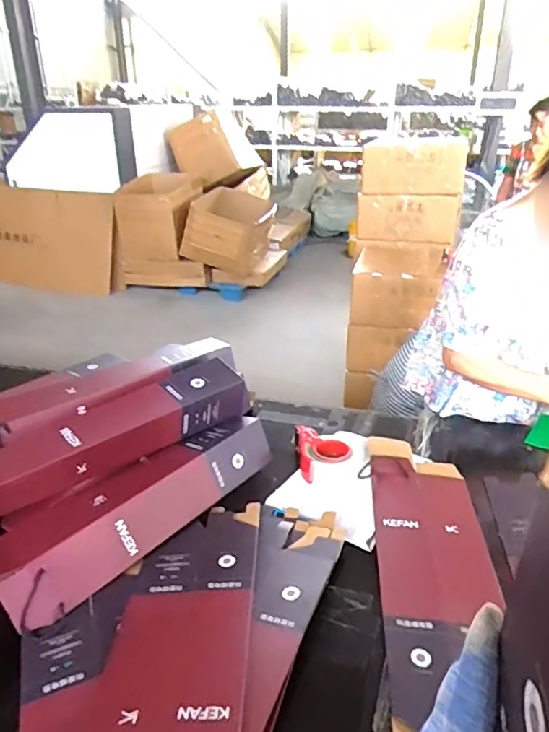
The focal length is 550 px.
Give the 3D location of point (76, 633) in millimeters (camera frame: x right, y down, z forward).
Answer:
(-286, 386, 789)

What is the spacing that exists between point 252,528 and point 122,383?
0.398m

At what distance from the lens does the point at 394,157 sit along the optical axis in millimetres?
2313

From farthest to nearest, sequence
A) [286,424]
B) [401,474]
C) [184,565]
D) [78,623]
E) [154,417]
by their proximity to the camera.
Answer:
[286,424], [401,474], [154,417], [184,565], [78,623]

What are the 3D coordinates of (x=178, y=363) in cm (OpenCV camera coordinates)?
(-20.3, -0.5, 115.3)

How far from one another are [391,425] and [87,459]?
68.7cm

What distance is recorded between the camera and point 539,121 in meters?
2.472

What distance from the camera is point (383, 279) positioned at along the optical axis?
206.4 cm

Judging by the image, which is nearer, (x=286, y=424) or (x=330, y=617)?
(x=330, y=617)

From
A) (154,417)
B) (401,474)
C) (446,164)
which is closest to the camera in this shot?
(154,417)

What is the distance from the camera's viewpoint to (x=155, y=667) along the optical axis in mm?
723

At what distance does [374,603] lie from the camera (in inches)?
33.32

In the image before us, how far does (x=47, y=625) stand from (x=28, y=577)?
75mm

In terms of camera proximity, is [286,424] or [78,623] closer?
[78,623]

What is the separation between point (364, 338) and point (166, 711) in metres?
1.776

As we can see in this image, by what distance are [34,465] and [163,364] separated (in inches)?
13.53

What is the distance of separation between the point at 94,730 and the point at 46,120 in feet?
7.802

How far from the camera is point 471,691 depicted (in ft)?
0.917

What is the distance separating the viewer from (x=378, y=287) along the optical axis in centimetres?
209.0

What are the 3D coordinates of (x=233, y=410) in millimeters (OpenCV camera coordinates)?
(-85, 93, 1145)

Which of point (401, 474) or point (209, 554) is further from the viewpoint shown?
point (401, 474)

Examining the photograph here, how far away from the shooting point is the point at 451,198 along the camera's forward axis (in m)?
2.379

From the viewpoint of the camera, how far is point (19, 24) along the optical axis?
2291 millimetres
